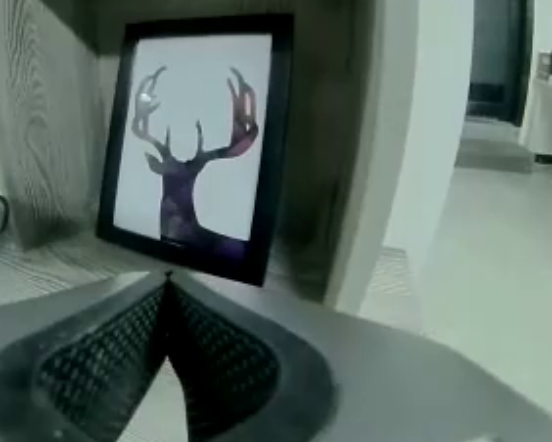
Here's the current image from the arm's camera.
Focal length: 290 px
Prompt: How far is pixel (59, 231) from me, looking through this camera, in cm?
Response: 24 centimetres or so.

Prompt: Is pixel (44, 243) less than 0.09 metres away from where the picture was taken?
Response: no

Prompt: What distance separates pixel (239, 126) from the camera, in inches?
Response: Close to 8 inches.

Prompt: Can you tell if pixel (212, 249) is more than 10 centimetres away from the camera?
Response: yes

